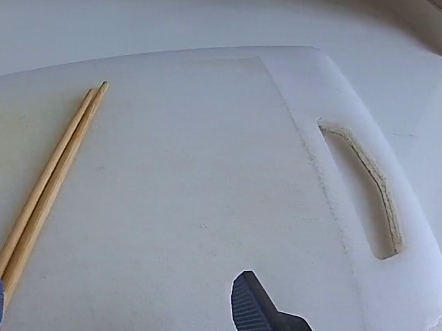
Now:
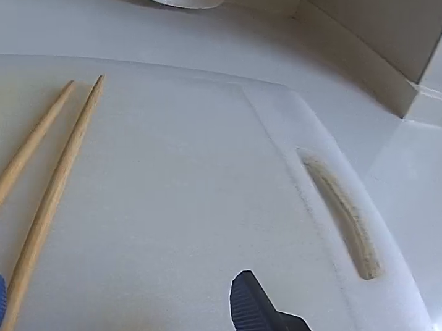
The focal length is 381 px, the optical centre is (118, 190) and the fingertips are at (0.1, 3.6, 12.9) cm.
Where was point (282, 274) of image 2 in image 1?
[291, 262]
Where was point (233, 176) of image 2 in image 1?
[247, 162]
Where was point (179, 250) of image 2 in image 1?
[188, 247]
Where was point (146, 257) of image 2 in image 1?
[157, 256]
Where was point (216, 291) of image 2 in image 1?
[220, 286]
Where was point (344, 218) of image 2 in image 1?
[372, 188]
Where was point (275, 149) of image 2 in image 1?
[292, 123]
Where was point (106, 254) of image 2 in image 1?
[119, 258]
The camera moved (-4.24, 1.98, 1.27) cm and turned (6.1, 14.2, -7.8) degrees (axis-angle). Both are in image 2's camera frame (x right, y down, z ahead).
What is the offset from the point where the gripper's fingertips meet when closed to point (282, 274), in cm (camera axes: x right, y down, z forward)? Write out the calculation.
Same point in image 1: (291, 262)
Lens distortion: large, but it has little effect on this depth
Without the rotation = (291, 262) rotated by (-6.1, -14.2, 7.8) degrees = (177, 314)
Disparity in x = 177 − 282 = -105 px
Pixels from centre = 177 − 118 = 59 px
Depth = (focal length × move right − pixels from centre × move ahead) ÷ disparity = (381 × (-4.24) − 59 × 1.27) ÷ (-105) = (-1615.44 − 74.93) ÷ (-105) = -1690.37 ÷ (-105) = 16.1 cm
Right of the camera ≈ 7.6 cm
Down from the camera ≈ 3.9 cm
From the fingertips = (right, down, depth) − fingertips = (7.6, 3.9, 16.1) − (0.1, 3.6, 12.9) = (7.5, 0.3, 3.2) cm
Between the fingers? no
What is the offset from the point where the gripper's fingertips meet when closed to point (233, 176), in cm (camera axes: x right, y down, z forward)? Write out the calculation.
Same point in image 1: (247, 162)
Lens distortion: small
Without the rotation = (247, 162) rotated by (-6.1, -14.2, 7.8) degrees = (148, 214)
Disparity in x = 148 − 233 = -85 px
Pixels from centre = 148 − 118 = 30 px
Depth = (focal length × move right − pixels from centre × move ahead) ÷ disparity = (381 × (-4.24) − 30 × 1.27) ÷ (-85) = (-1615.44 − 38.1) ÷ (-85) = -1653.54 ÷ (-85) = 19.5 cm
Right of the camera ≈ 6.1 cm
Down from the camera ≈ -0.7 cm
From the fingertips = (right, down, depth) − fingertips = (6.1, -0.7, 19.5) − (0.1, 3.6, 12.9) = (6.0, -4.3, 6.6) cm
Between the fingers? no
